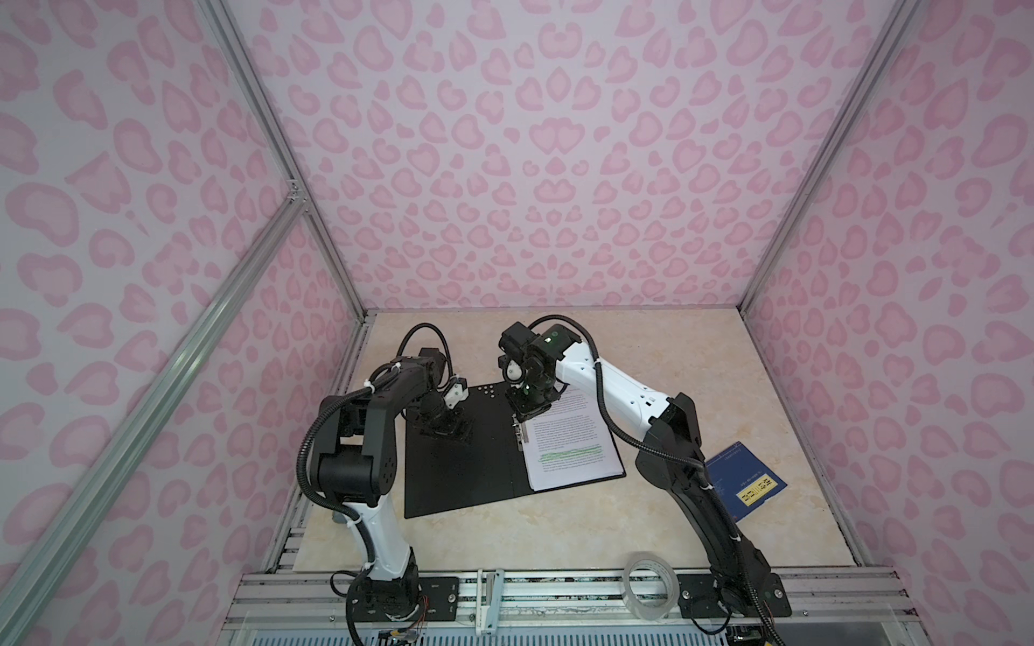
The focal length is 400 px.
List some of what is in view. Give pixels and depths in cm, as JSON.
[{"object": "diagonal aluminium frame bar", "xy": [130, 442], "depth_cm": 52.8}, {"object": "clear tape roll", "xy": [673, 585], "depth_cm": 71.7}, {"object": "aluminium base rail frame", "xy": [861, 604], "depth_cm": 74.7}]
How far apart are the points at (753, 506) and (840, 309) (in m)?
0.487
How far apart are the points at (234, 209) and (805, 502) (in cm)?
130.0
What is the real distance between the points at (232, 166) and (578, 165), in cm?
69.7
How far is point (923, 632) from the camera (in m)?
0.721
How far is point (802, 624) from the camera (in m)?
0.735
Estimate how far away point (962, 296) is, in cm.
65.7
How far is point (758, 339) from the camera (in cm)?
121.4
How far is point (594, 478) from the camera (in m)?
0.892
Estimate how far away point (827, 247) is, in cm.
94.3
